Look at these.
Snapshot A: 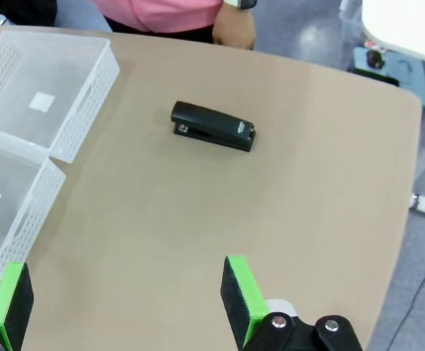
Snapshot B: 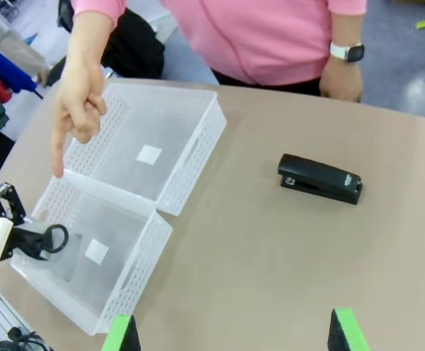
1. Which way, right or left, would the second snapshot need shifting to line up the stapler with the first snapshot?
left
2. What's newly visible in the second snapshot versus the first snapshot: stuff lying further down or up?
up
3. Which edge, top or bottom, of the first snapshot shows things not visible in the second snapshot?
bottom
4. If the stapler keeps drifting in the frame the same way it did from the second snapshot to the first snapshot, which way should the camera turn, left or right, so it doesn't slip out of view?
left
